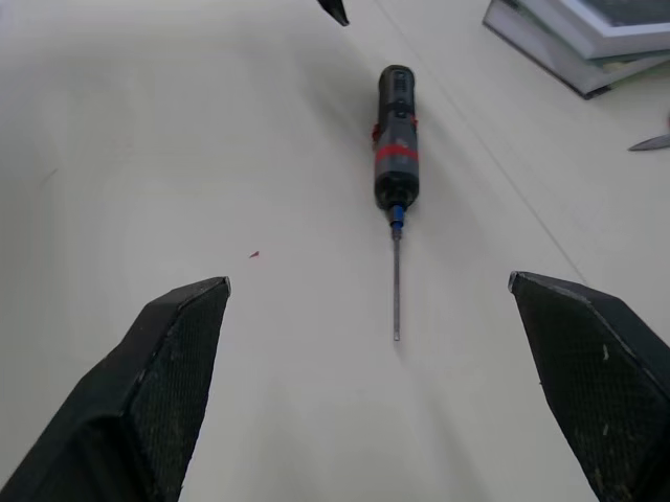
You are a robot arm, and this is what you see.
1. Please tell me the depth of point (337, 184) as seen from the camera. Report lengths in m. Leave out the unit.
0.311
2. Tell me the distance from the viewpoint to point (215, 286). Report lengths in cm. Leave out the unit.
9.4
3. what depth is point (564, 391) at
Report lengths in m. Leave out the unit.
0.079
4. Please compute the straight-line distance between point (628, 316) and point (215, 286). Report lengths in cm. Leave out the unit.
8.1
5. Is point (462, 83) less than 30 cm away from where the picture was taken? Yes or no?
No
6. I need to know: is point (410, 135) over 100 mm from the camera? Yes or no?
Yes
